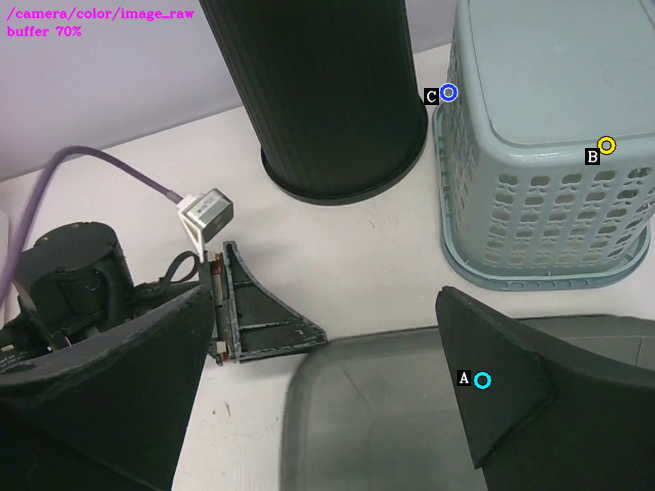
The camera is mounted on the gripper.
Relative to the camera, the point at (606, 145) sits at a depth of 11 inches.
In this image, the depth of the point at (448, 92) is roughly 17 inches.
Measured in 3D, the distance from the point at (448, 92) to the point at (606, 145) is 8 inches.
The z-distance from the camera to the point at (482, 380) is 4 inches.
